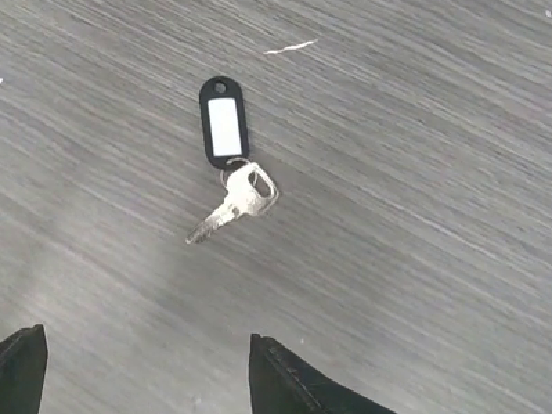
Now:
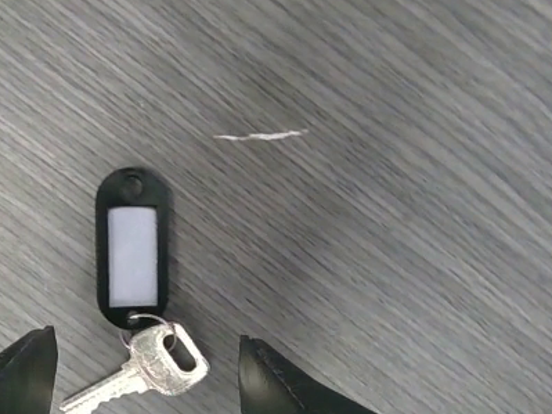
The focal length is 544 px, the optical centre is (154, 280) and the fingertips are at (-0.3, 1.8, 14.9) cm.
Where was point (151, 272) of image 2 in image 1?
[236, 134]
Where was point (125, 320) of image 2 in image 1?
[224, 164]
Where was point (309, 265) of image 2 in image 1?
[331, 116]
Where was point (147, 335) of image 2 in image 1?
[237, 176]
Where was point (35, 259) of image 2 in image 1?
[162, 145]
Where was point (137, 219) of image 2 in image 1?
[224, 105]
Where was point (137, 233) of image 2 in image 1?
[225, 113]
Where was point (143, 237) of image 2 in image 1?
[229, 115]
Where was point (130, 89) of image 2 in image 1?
[212, 36]
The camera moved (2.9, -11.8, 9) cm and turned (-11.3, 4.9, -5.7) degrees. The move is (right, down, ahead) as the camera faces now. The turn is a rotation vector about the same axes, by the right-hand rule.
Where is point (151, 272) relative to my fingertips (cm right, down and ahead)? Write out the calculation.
Same point in image 1: (236, 134)
Lens distortion: small
Without the rotation = (236, 134) rotated by (11.3, -4.9, 5.7) degrees = (214, 21)
Shift in y = 21 − 272 = -251 px
Pixels from centre = 21 − 280 = -259 px
Depth = (focal length × move down − pixels from centre × move ahead) ÷ shift = (544 × (-11.8) − (-259) × 9) ÷ (-251) = (-6419.2 − (-2331)) ÷ (-251) = -4088.2 ÷ (-251) = 16.3 cm
Right of the camera = (x − centre x) × depth ÷ focal length = (151 − 154) × 16.3 ÷ 544 = -0.1 cm
Down from the camera = (y − centre y) × depth ÷ focal length = (272 − 280) × 16.3 ÷ 544 = -0.2 cm
From the fingertips = (right, down, depth) − fingertips = (-0.1, -0.2, 16.3) − (-0.3, 1.8, 14.9) = (0.2, -2.0, 1.4) cm
Is that point where the fingertips would close? no
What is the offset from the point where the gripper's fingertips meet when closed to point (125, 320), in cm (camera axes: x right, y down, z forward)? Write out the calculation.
Same point in image 1: (224, 164)
Lens distortion: small
Without the rotation = (224, 164) rotated by (11.3, -4.9, 5.7) degrees = (197, 53)
Shift in y = 53 − 320 = -267 px
Pixels from centre = 53 − 280 = -227 px
Depth = (focal length × move down − pixels from centre × move ahead) ÷ shift = (544 × (-11.8) − (-227) × 9) ÷ (-267) = (-6419.2 − (-2043)) ÷ (-267) = -4376.2 ÷ (-267) = 16.4 cm
Right of the camera = (x − centre x) × depth ÷ focal length = (125 − 154) × 16.4 ÷ 544 = -0.9 cm
Down from the camera = (y − centre y) × depth ÷ focal length = (320 − 280) × 16.4 ÷ 544 = 1.2 cm
From the fingertips = (right, down, depth) − fingertips = (-0.9, 1.2, 16.4) − (-0.3, 1.8, 14.9) = (-0.6, -0.6, 1.5) cm
Is that point where the fingertips would close? maybe
